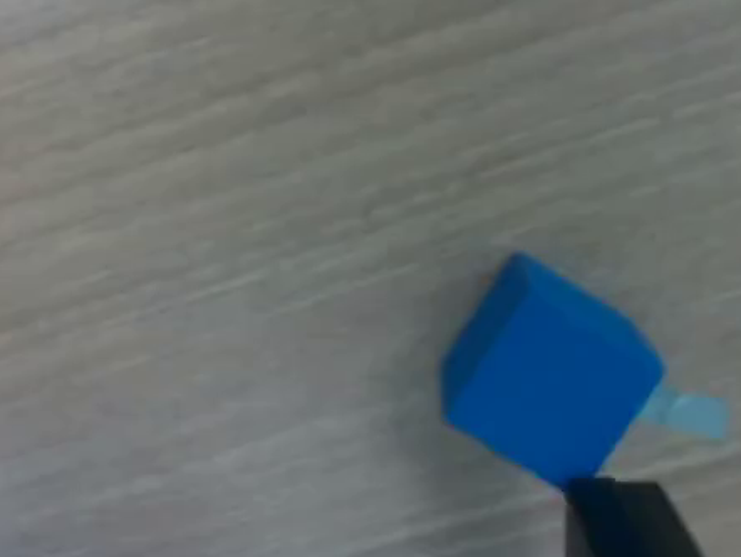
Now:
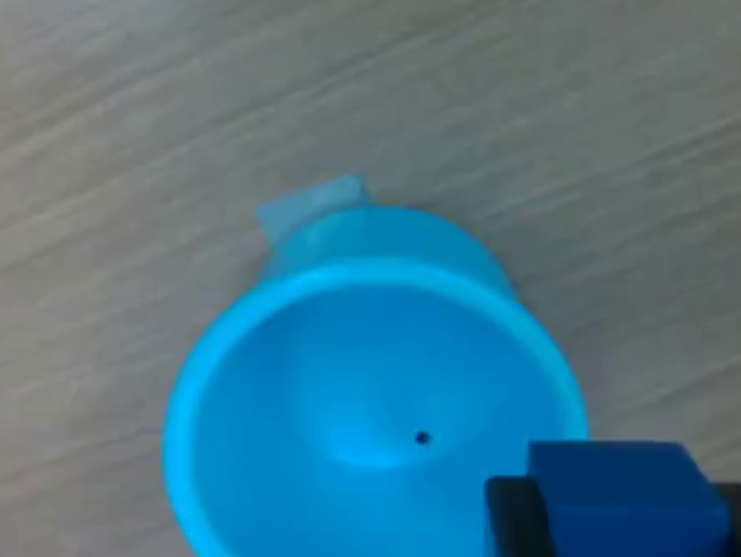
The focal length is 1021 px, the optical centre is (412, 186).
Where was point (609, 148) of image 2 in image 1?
[287, 537]
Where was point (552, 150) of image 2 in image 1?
[196, 531]
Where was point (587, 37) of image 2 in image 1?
[260, 366]
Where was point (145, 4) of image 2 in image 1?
out of view
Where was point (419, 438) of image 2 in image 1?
out of view
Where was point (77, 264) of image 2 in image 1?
out of view
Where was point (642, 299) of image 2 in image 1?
out of view
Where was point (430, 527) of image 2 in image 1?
out of view
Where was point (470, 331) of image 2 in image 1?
out of view
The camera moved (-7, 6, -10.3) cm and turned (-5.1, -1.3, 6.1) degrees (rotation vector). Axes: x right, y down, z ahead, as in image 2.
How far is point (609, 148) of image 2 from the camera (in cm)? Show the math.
In image 1: (287, 537)
Lens distortion: small
Corrected for the turn = (287, 537) rotated by (5.1, 1.3, -6.1) degrees = (346, 447)
Disparity in y = 447 - 148 = 299 px
Pixels from centre = 447 - 186 = 261 px
Depth = (focal length * move down - pixels from centre * move ahead) / disparity = (1021 * 6 - 261 * (-10.3)) / 299 = (6126 - (-2688.3)) / 299 = 8814.3 / 299 = 29.5 cm
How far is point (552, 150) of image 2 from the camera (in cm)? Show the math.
In image 1: (196, 531)
Lens distortion: small
Corrected for the turn = (196, 531) rotated by (5.1, 1.3, -6.1) degrees = (257, 450)
Disparity in y = 450 - 150 = 300 px
Pixels from centre = 450 - 186 = 264 px
Depth = (focal length * move down - pixels from centre * move ahead) / disparity = (1021 * 6 - 264 * (-10.3)) / 300 = (6126 - (-2719.2)) / 300 = 8845.2 / 300 = 29.5 cm
